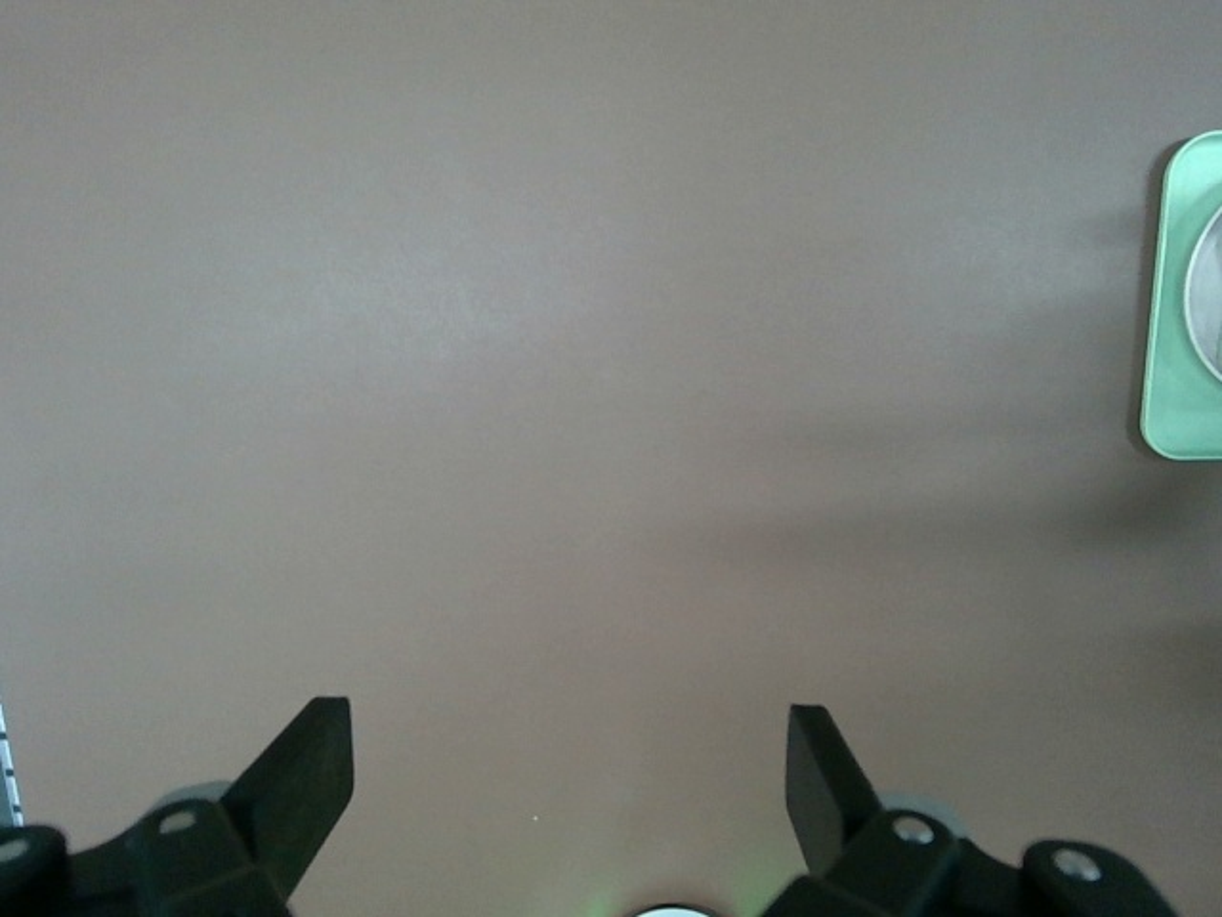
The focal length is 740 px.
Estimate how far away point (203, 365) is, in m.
0.66
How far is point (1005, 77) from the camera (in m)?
0.60
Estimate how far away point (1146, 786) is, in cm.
67.6
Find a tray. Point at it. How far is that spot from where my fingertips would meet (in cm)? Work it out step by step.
Where the fingertips would meet: pixel (570, 746), depth ≈ 16.4 cm
Tray: pixel (1180, 304), depth ≈ 61.1 cm
Ahead = object depth − fingertip depth = 61.1 − 16.4 = 44.7 cm
Right of the fingertips ≈ 48.0 cm
Down from the fingertips ≈ -19.7 cm
Straight-line distance = √(ahead² + right² + down²) = √(44.7² + 48.0² + (-19.7)²) = 68.5 cm
